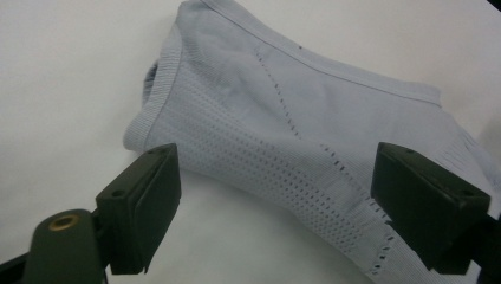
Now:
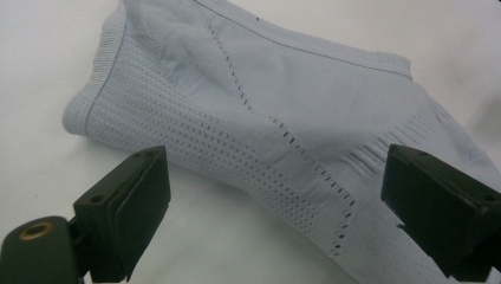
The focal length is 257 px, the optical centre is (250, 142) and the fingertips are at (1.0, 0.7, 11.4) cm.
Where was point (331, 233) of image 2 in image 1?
[372, 254]
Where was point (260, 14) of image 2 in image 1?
[303, 43]
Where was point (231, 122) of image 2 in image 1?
[285, 149]
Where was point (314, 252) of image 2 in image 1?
[345, 268]
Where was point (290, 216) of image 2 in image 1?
[332, 236]
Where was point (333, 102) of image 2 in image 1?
[373, 129]
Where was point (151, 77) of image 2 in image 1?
[207, 102]
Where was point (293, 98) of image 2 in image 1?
[336, 125]
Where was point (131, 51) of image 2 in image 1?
[188, 76]
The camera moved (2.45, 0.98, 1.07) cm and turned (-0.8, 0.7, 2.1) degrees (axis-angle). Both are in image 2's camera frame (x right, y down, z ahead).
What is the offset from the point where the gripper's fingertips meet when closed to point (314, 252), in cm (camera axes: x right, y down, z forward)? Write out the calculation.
Same point in image 1: (345, 268)
Lens distortion: small
With the camera's turn undone = (345, 268) rotated by (0.8, -0.7, -2.1) degrees = (345, 260)
Shift in x = 345 - 314 = 31 px
Pixels from centre = 345 - 250 = 95 px
Depth = (focal length * move right - pixels from centre * move ahead) / shift = (257 * 2.45 - 95 * 1.07) / 31 = (629.65 - 101.65) / 31 = 528 / 31 = 17.0 cm
Right of the camera = (x - centre x) * depth / focal length = (314 - 250) * 17.0 / 257 = 4.2 cm
Down from the camera = (y - centre y) * depth / focal length = (252 - 142) * 17.0 / 257 = 7.3 cm
From the fingertips = (right, down, depth) - fingertips = (4.2, 7.3, 17.0) - (1.0, 0.7, 11.4) = (3.2, 6.6, 5.6) cm
Between the fingers? no
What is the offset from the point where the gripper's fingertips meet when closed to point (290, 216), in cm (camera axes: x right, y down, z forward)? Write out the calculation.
Same point in image 1: (332, 236)
Lens distortion: small
With the camera's turn undone = (332, 236) rotated by (0.8, -0.7, -2.1) degrees = (331, 229)
Shift in x = 331 - 290 = 41 px
Pixels from centre = 331 - 250 = 81 px
Depth = (focal length * move right - pixels from centre * move ahead) / shift = (257 * 2.45 - 81 * 1.07) / 41 = (629.65 - 86.67) / 41 = 542.98 / 41 = 13.2 cm
Right of the camera = (x - centre x) * depth / focal length = (290 - 250) * 13.2 / 257 = 2.1 cm
Down from the camera = (y - centre y) * depth / focal length = (216 - 142) * 13.2 / 257 = 3.8 cm
From the fingertips = (right, down, depth) - fingertips = (2.1, 3.8, 13.2) - (1.0, 0.7, 11.4) = (1.1, 3.1, 1.8) cm
Between the fingers? no
